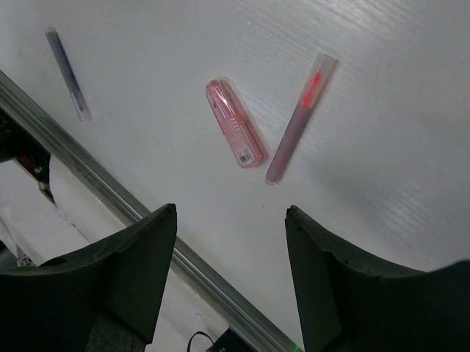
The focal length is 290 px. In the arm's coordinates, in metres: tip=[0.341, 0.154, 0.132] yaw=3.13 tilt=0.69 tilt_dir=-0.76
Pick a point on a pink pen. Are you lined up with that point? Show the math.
Pink pen: at (324, 65)
Spot straight below the gripper: (308, 147)
Error right in the image ≈ 0.007 m
Error up in the image ≈ 0.065 m
Image right, in the arm's axes = (cos(yaw), sin(yaw)) = (cos(3.13), sin(3.13)) = (-1.000, 0.012)
Image up, in the arm's axes = (-sin(yaw), cos(yaw)) = (-0.012, -1.000)
Move = error right * image right + error up * image up = 0.007 * (-1.000, 0.012) + 0.065 * (-0.012, -1.000) = (-0.008, -0.065) m
Goal = tip + move = (0.341, 0.154) + (-0.008, -0.065) = (0.333, 0.089) m
Distance to move = sqrt((-0.008)^2 + (-0.065)^2) = 0.065 m
Lined up (within 0.02 m)? 0.065 >= 0.02, so no
